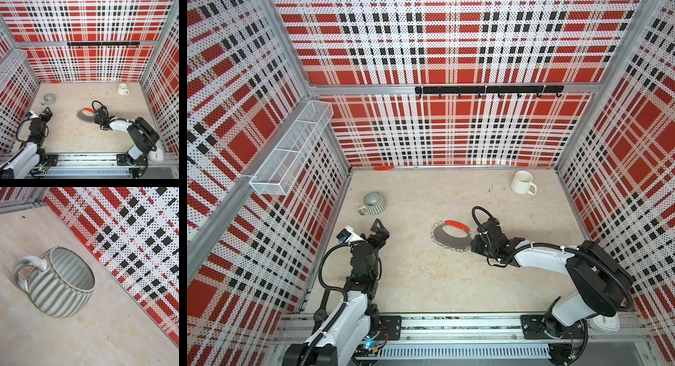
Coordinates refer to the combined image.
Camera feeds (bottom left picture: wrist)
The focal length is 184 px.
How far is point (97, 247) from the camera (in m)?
0.592
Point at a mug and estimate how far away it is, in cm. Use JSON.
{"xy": [61, 283], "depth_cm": 24.4}
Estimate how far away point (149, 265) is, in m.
0.570
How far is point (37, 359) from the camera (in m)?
0.239
